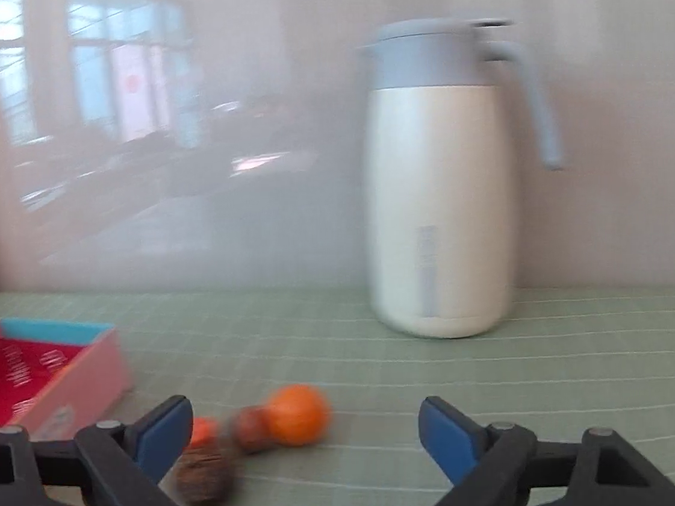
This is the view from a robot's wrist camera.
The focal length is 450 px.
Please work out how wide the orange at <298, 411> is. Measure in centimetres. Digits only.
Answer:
4.0
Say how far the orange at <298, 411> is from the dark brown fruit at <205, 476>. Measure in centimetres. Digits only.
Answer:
7.0
